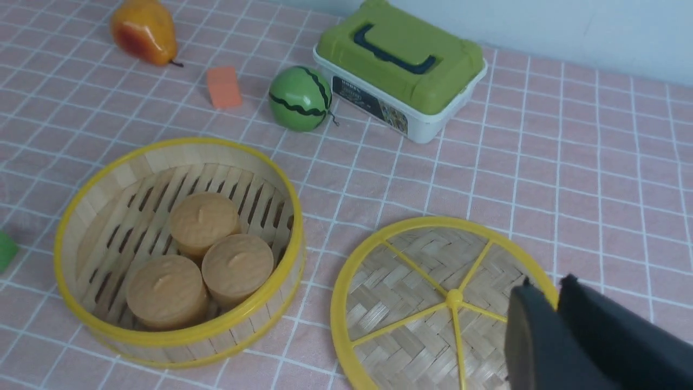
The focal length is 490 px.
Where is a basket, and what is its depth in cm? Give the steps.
Location: (179, 338)
Edges: (55, 273), (305, 234)
Span in pixels = √((305 − 55)² + (273 − 234)²) = 253 px
Actual span ≈ 19.9 cm
Depth = focal length × actual span ÷ span in pixels = 490 × 19.9 ÷ 253 = 38.5 cm
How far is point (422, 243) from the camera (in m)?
0.478
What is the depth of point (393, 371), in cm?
40.4
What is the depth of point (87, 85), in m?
0.631
